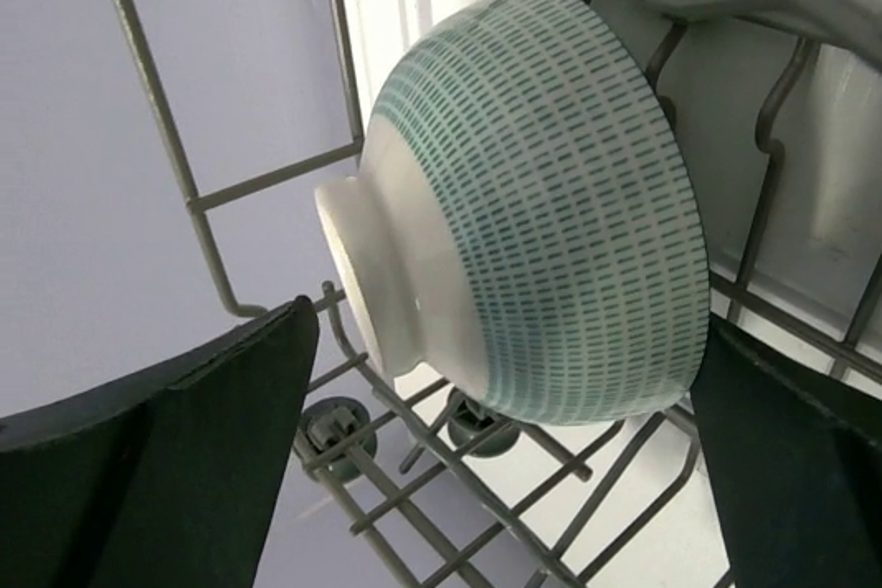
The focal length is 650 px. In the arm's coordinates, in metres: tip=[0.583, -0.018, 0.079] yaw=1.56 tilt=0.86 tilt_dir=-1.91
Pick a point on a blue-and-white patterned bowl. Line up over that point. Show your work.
Blue-and-white patterned bowl: at (516, 237)
Spot straight below the gripper: (500, 322)
Offset right in the image ≈ 0.019 m
Offset up in the image ≈ 0.039 m
Image right, in the arm's axes = (cos(yaw), sin(yaw)) = (cos(1.56), sin(1.56)) = (0.011, 1.000)
Image up, in the arm's axes = (-sin(yaw), cos(yaw)) = (-1.000, 0.011)
Move = offset right × image right + offset up × image up = 0.019 × (0.011, 1.000) + 0.039 × (-1.000, 0.011) = (-0.039, 0.019) m
New position = tip + move = (0.583, -0.018) + (-0.039, 0.019) = (0.544, 0.001) m
Length of the move = √((-0.039)² + 0.019²) = 0.043 m
Lined up before the move (within 0.02 m)? 0.043 ≥ 0.02, so no
